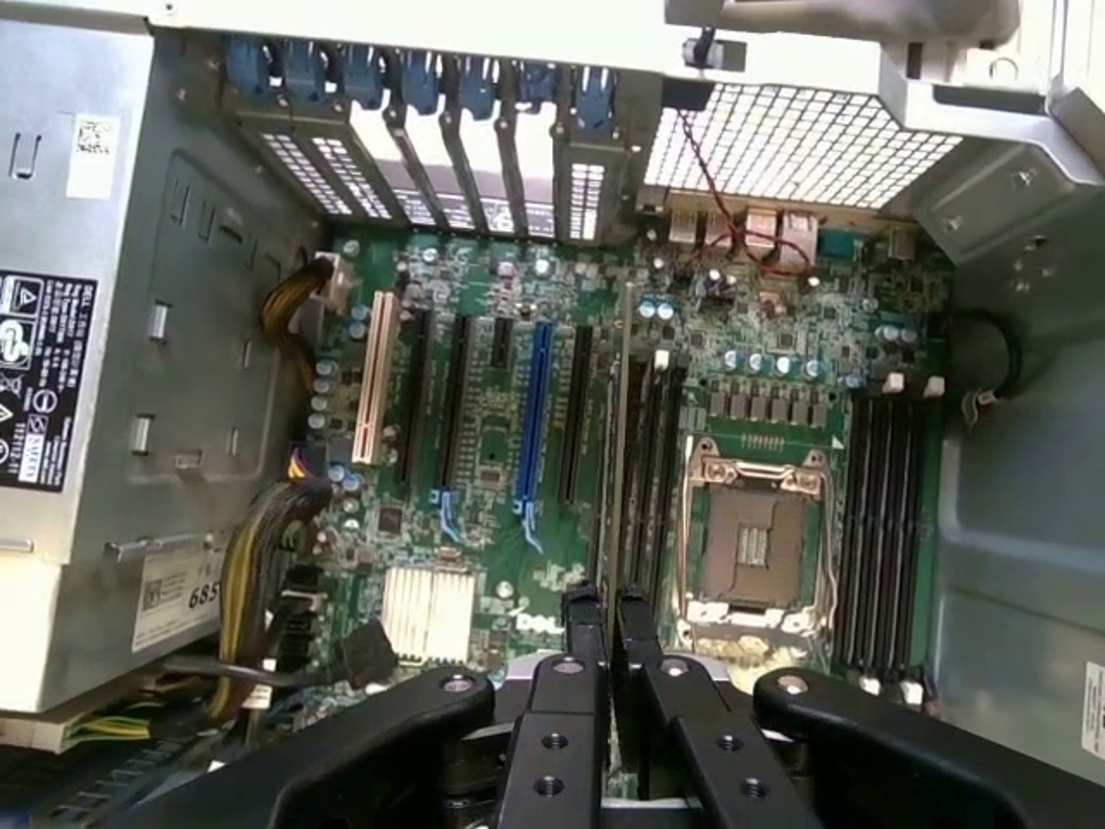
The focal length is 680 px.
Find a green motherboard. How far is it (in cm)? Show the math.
Position in the image: (570, 392)
Endpoints: (297, 449), (848, 457)
Apparent size = √((848 − 297)² + (457 − 449)²) = 551 px
True size ≈ 27.1 cm
Distance from the camera = focal length × true size ÷ apparent size = 680 × 27.1 ÷ 551 = 33.4 cm
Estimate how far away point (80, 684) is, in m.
0.211
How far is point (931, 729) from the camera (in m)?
0.089
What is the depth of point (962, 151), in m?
0.245
